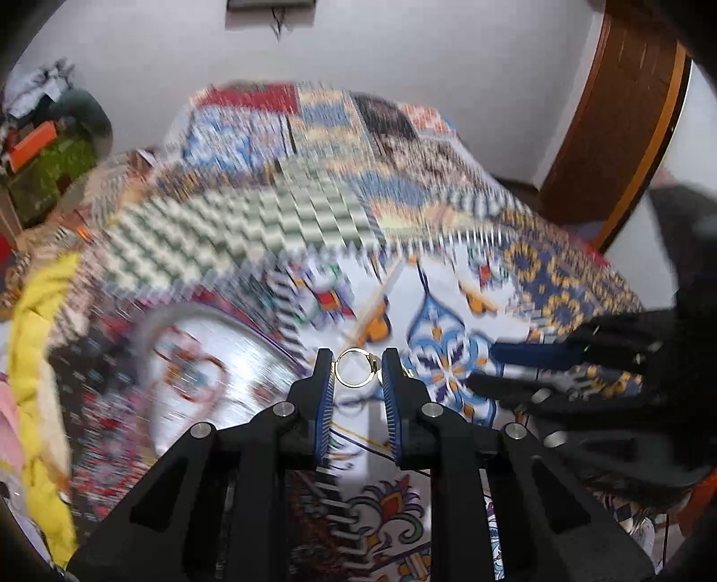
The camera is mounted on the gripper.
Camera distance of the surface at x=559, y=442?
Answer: ~7.2 cm
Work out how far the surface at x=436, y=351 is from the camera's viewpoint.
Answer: ~18.6 cm
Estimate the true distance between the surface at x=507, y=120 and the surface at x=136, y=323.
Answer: ~206.0 cm
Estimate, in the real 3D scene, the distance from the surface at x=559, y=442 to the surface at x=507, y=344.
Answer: ~8.1 cm
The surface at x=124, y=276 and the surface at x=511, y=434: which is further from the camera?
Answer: the surface at x=124, y=276
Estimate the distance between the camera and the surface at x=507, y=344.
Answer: ~14.8 cm
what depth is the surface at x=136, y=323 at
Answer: ~14.7 cm
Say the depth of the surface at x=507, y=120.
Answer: ~140.1 cm
